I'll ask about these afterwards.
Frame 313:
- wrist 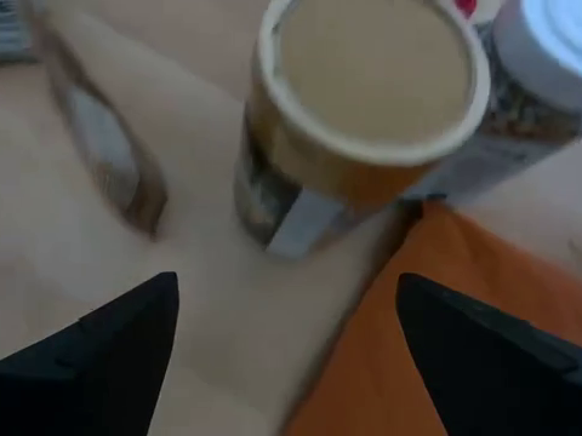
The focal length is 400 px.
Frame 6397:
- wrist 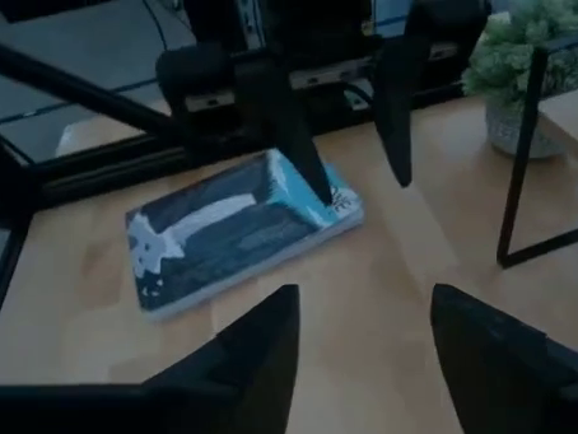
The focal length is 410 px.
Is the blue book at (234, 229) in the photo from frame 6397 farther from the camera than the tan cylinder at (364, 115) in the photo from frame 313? Yes
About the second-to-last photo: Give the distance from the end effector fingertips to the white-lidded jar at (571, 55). About 0.100 m
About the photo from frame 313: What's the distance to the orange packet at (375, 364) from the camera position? About 0.176 m
